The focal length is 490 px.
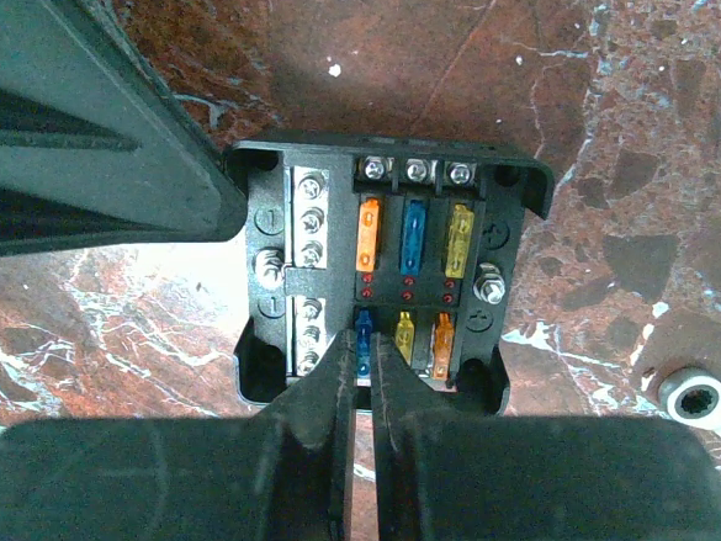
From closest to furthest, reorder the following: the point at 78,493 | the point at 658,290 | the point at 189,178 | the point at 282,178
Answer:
1. the point at 78,493
2. the point at 189,178
3. the point at 282,178
4. the point at 658,290

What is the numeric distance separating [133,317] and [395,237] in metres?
0.11

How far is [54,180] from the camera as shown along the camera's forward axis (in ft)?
0.34

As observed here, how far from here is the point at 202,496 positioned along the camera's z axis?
1.55 inches

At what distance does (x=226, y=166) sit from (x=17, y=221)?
48mm

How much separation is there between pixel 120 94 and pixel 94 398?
0.15m

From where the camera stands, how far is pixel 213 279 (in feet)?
0.58

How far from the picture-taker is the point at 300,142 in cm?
12.6

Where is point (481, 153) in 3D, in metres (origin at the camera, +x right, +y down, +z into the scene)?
(0.031, -0.030, 0.125)

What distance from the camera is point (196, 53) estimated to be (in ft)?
0.48

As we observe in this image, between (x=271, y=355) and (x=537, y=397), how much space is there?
0.11 meters

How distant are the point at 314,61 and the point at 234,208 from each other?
0.05 meters

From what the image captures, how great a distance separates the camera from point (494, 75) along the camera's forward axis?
0.14 metres

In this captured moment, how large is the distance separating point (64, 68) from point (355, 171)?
2.73 inches

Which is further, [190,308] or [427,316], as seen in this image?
[190,308]

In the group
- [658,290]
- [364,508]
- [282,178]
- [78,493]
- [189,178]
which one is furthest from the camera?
[364,508]

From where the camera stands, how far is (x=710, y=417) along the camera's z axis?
178 mm

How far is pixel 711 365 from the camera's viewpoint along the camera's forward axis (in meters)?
0.18

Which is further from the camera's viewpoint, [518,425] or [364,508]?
[364,508]

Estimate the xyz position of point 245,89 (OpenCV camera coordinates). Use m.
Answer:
(-0.035, -0.056, 0.150)

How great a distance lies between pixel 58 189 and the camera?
0.341ft

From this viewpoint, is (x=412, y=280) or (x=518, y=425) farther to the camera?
(x=412, y=280)

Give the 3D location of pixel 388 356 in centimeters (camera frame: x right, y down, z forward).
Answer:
(0.7, 2.1, 11.5)
